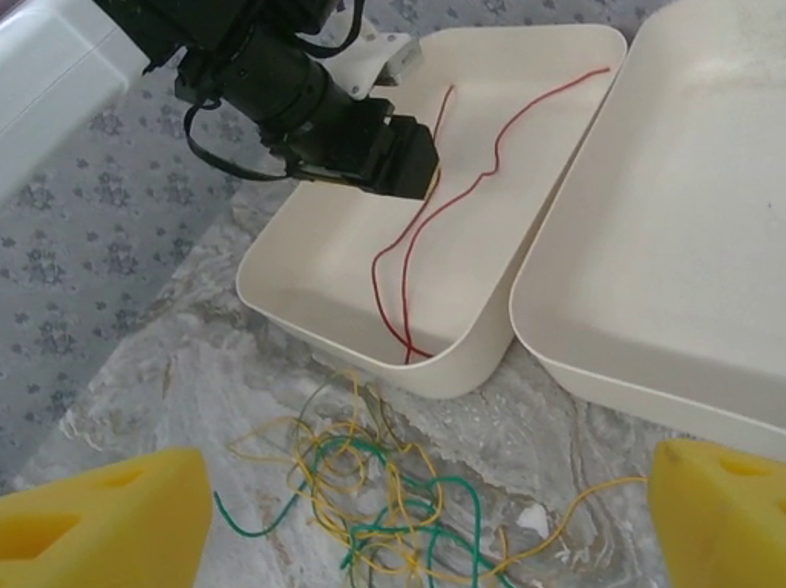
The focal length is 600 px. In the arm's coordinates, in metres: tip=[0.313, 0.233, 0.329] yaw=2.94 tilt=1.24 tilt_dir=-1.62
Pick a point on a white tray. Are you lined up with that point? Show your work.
White tray: pixel (714, 282)
Spot straight below the gripper: below the picture
Error right in the picture: about 0.092 m
Error up in the picture: about 0.232 m
Picture right, in the arm's axes = (cos(yaw), sin(yaw)) = (cos(2.94), sin(2.94)) = (-0.980, 0.200)
Picture up, in the arm's axes = (-sin(yaw), cos(yaw)) = (-0.200, -0.980)
Move = error right * picture right + error up * picture up = 0.092 * (-0.980, 0.200) + 0.232 * (-0.200, -0.980) = (-0.137, -0.209) m
Goal = tip + move = (0.313, 0.233) + (-0.137, -0.209) = (0.176, 0.024) m
Distance to move = sqrt((-0.137)^2 + (-0.209)^2) = 0.250 m
Lined up (within 0.02 m)? 0.250 >= 0.02, so no
